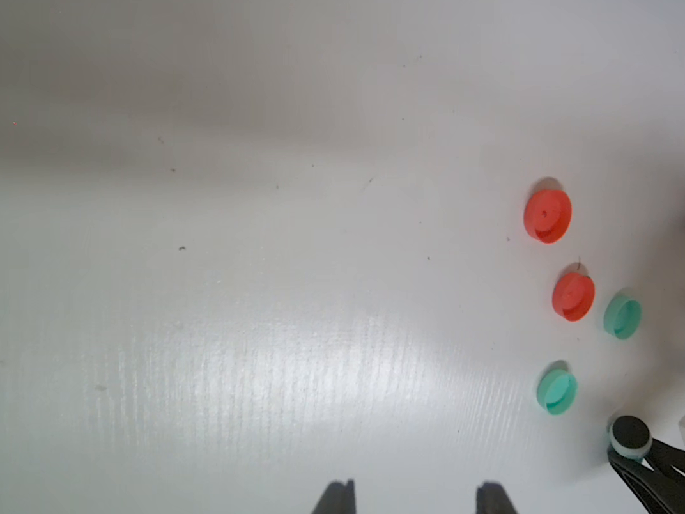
Query: How far does the surface at <337, 110> lie from the point of view of this shot, in millimeters?
Result: Around 171mm
Query: i need the depth for the surface at <521, 179>
Measure in millimeters.
Result: Around 204mm
Query: which of the surface at <522, 408> and the surface at <45, 148> does the camera see from farther away
Result: The surface at <522, 408>
